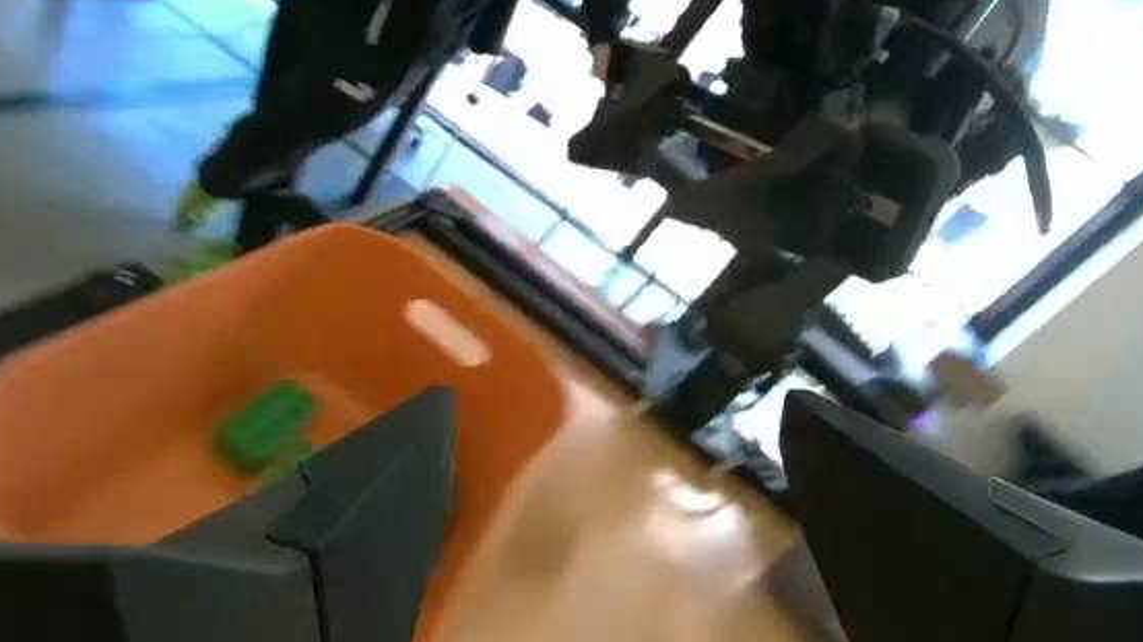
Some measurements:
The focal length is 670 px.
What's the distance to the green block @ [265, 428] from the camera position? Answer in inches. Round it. Close to 14 inches.
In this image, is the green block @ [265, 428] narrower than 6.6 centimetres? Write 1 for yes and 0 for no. 1
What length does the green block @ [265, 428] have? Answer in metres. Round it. 0.06 metres or so.
